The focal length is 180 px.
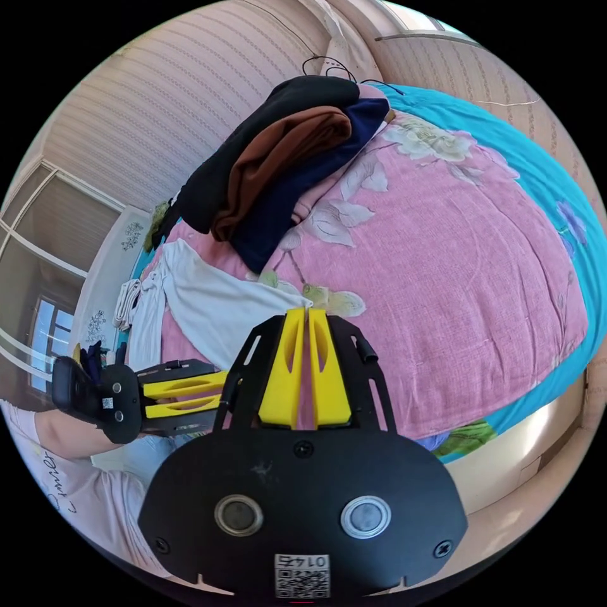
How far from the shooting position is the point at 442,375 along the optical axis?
0.114 meters

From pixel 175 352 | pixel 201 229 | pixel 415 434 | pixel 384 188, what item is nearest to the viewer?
pixel 415 434

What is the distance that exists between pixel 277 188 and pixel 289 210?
36mm

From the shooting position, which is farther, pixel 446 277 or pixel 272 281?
pixel 272 281

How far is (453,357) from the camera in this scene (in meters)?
0.113

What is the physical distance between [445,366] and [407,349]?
0.037 m

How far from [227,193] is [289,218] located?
0.097 m

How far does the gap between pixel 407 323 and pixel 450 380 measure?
0.063 meters

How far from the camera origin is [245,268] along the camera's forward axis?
0.937ft

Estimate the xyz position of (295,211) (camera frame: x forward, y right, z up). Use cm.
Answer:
(23.0, -0.8, 13.9)

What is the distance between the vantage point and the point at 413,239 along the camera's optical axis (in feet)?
0.530

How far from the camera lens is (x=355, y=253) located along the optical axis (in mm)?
192

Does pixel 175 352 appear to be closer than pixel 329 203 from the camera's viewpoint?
No

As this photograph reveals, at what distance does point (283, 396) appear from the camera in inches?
2.60

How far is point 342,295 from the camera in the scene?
0.603 feet

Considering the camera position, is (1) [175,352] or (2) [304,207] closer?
(2) [304,207]

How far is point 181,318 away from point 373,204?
0.421 meters

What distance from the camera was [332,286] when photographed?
193 mm

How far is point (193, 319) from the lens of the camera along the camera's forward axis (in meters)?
0.321

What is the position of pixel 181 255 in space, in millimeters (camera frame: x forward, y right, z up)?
(537, -428, 196)

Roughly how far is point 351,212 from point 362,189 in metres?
0.047

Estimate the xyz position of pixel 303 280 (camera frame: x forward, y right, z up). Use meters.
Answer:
(0.215, 0.004, 0.036)

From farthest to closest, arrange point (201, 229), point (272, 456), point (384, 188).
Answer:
1. point (201, 229)
2. point (384, 188)
3. point (272, 456)
